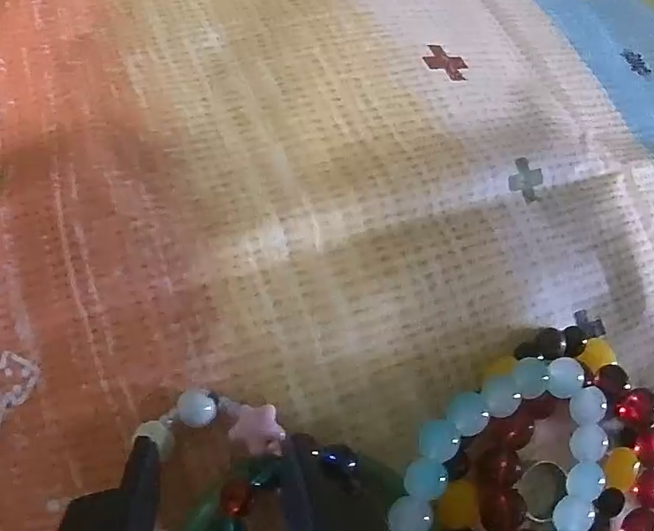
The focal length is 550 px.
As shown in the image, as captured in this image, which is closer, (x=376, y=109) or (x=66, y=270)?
(x=66, y=270)

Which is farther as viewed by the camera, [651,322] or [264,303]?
[651,322]

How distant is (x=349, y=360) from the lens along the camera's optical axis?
0.151m

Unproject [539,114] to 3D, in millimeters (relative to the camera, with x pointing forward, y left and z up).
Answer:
(206, -89, 62)

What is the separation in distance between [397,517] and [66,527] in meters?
0.082

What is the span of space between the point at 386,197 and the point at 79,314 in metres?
0.101

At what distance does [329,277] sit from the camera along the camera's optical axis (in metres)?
0.159

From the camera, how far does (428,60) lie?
0.676ft

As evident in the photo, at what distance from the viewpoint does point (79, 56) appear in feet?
0.588

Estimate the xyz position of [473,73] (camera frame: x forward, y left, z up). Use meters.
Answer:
(0.208, -0.062, 0.078)

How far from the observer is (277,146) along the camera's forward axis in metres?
0.175

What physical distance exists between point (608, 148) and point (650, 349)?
8.6cm

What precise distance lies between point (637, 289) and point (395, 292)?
0.100m

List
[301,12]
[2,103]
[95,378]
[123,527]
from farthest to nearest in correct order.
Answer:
1. [301,12]
2. [2,103]
3. [95,378]
4. [123,527]

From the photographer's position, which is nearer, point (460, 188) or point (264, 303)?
point (264, 303)

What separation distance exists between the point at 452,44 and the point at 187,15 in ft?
0.358

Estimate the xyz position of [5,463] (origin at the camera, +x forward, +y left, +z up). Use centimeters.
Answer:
(11.9, 8.4, -5.2)

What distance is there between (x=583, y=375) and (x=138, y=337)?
12.9 centimetres

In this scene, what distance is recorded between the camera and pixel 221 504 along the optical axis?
12.2 cm

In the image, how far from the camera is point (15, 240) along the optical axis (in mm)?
145

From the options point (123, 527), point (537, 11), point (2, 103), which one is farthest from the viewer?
point (537, 11)

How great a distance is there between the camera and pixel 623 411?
151 millimetres

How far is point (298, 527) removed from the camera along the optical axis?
8.9cm
